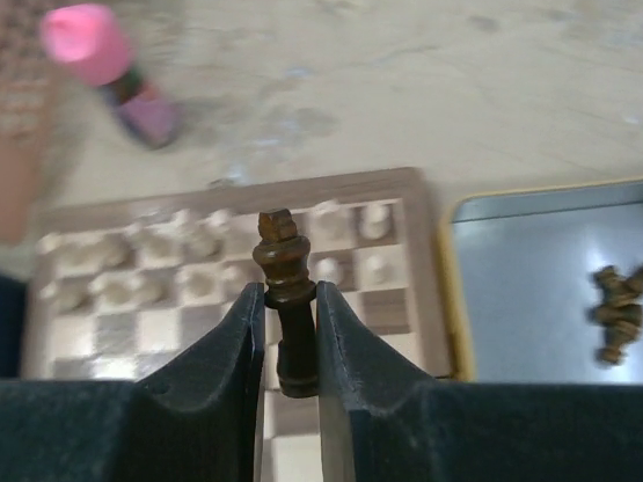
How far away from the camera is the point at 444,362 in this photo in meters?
0.31

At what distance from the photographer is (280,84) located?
16.41 inches

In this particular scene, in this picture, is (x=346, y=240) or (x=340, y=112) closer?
(x=346, y=240)

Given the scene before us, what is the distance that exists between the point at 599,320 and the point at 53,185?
422 millimetres

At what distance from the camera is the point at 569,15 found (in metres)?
0.41

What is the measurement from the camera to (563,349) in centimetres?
33.3

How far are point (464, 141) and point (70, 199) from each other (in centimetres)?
31.7

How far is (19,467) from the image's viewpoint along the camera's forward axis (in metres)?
0.03

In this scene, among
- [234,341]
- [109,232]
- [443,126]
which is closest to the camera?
[234,341]

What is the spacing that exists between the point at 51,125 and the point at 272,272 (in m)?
0.38

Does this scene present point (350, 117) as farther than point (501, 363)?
Yes

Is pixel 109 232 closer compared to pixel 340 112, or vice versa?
pixel 109 232

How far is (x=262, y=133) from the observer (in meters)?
0.40

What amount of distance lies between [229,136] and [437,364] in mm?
236

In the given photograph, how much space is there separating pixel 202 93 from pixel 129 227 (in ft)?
0.45

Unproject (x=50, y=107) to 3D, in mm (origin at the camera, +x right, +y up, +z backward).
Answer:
(-235, 116, -422)

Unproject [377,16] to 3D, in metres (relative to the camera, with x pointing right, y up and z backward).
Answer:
(0.047, 0.191, -0.429)

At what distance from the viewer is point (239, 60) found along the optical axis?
42.8cm

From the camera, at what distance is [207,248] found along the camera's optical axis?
13.55 inches

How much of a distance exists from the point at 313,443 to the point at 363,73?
0.28 meters

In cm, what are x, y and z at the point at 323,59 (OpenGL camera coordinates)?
(0.1, 15.2, -42.1)

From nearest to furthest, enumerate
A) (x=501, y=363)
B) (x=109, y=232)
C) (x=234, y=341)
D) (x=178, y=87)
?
(x=234, y=341) < (x=501, y=363) < (x=109, y=232) < (x=178, y=87)

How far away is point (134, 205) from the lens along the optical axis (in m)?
0.36
